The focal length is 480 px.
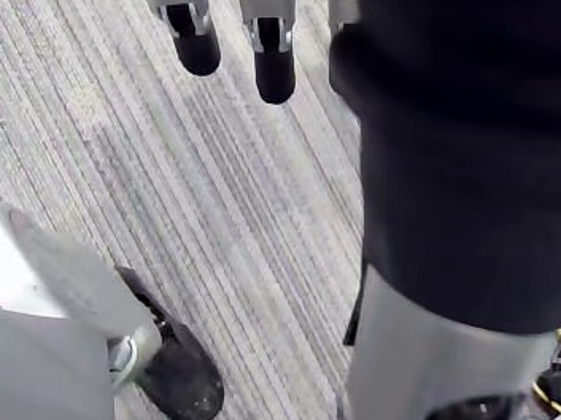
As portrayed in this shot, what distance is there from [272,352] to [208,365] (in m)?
0.077

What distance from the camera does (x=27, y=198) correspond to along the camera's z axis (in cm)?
50.8

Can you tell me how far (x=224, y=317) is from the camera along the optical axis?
54.7 cm

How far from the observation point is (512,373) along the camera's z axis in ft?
0.213

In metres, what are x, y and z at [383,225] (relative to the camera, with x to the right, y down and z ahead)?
(0.013, 0.002, 0.058)

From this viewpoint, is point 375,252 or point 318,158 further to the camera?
point 318,158

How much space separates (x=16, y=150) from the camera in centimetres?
51.1

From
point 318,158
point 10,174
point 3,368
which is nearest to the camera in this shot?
point 3,368

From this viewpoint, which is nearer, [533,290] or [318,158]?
[533,290]

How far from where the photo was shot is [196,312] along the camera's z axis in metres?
0.539

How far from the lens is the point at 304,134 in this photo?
23.92 inches

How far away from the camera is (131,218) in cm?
53.2

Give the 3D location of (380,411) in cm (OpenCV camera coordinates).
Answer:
(1.6, 3.2, 7.8)

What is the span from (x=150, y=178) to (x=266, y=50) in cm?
39.4

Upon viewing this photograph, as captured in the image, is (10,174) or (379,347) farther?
(10,174)

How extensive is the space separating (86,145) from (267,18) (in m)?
0.426

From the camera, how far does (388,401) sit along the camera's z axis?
0.076 meters

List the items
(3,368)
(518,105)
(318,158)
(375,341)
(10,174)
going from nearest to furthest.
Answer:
(518,105)
(375,341)
(3,368)
(10,174)
(318,158)

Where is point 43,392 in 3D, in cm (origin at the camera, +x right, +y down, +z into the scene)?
(-6.8, 5.2, 15.3)

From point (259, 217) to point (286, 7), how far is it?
0.429 m

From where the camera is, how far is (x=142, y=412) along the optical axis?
1.687ft

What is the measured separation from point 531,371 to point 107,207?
51.0 cm
